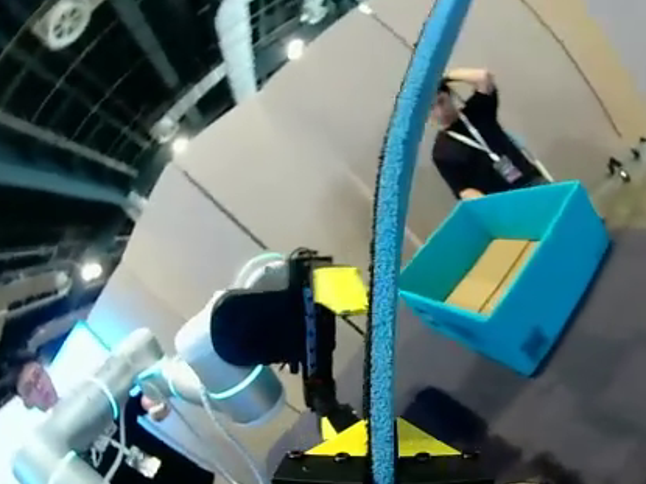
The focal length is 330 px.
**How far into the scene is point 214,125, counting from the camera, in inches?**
65.8 in or so.

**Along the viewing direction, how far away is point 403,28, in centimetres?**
Close to 163.3 cm.

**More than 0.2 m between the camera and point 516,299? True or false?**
true

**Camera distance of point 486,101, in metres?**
About 1.391 m from the camera.

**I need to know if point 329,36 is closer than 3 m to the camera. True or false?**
true

